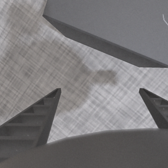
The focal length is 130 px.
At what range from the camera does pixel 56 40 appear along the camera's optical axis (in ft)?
0.503

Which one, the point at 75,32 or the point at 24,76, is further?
the point at 24,76

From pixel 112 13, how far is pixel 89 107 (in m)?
0.109

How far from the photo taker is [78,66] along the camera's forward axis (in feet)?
0.507

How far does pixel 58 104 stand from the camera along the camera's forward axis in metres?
0.164

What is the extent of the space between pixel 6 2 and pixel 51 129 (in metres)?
0.167

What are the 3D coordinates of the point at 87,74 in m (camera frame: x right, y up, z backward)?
(0.005, 0.012, -0.155)

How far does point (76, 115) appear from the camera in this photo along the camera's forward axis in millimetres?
164

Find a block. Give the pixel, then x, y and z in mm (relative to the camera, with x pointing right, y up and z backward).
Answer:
[126, 27], at (28, 37, -82)

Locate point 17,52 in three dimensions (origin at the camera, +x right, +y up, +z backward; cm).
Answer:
(-8.4, 4.0, -16.1)

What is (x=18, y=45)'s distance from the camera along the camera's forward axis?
6.28 inches

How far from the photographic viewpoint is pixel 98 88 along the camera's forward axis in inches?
6.12

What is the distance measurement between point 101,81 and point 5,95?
129 mm

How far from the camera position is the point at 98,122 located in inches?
6.36

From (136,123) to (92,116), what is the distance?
0.056 m

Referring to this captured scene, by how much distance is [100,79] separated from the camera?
154 mm

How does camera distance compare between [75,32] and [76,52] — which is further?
[76,52]
